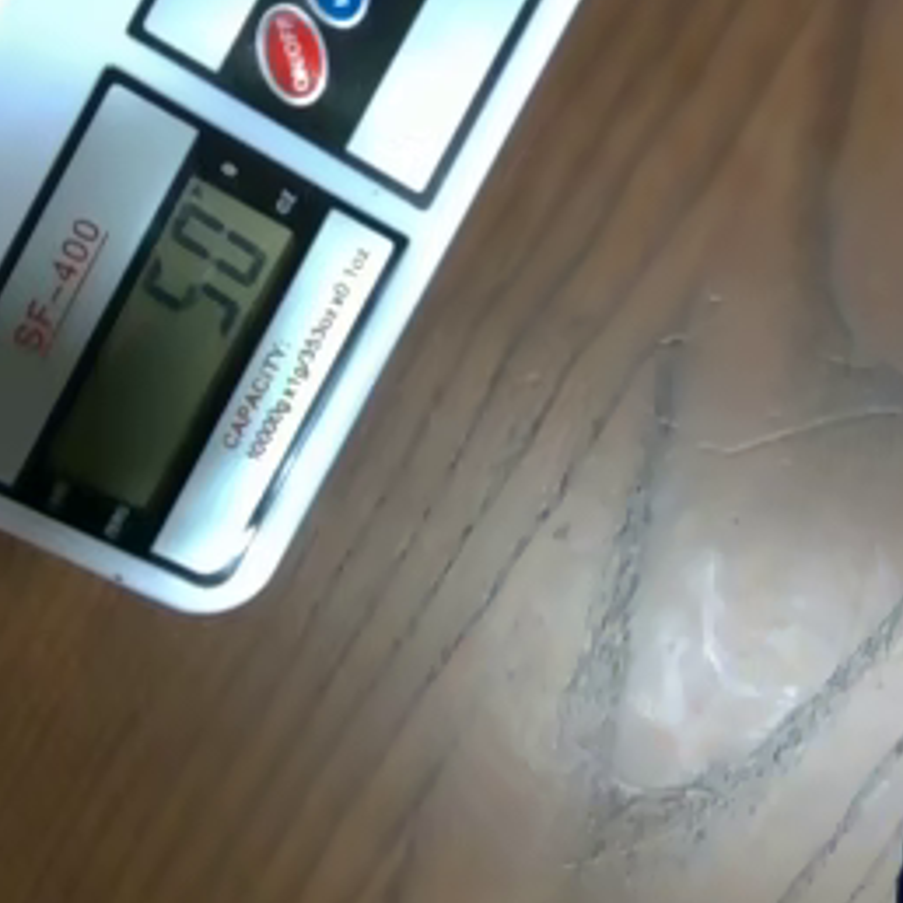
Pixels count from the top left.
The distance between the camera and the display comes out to 7.3 inches.
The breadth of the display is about 0.7 inches.
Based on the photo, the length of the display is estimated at 2.0 inches.
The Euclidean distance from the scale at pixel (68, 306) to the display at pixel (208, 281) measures 0.9 inches.
